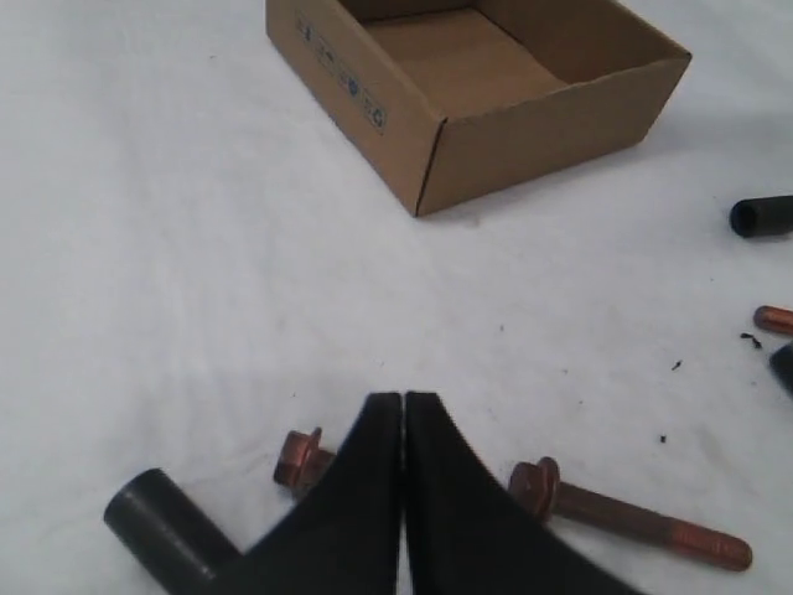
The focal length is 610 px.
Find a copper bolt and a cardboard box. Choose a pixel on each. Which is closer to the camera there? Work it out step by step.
Copper bolt: pixel (538, 490), depth ≈ 17.6 cm
Cardboard box: pixel (466, 99), depth ≈ 32.1 cm
Compare the depths: 17.6 < 32.1
Closer: copper bolt
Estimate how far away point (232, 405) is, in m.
0.188
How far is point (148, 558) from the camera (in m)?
0.148
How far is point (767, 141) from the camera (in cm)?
34.9
